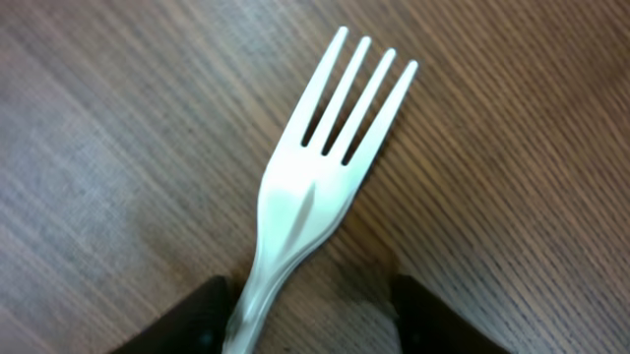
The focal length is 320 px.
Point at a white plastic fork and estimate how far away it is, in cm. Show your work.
Pixel: (309, 186)
Endpoints: (263, 178), (342, 217)
Apparent size = sqrt((342 - 263)^2 + (217 - 178)^2) = 88 px
Real size: about 2.6 cm
Depth = focal length * real size / apparent size = 320 * 2.6 / 88 = 9.5 cm
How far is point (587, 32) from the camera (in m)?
0.09
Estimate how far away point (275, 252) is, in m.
0.10
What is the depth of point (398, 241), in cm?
9.9
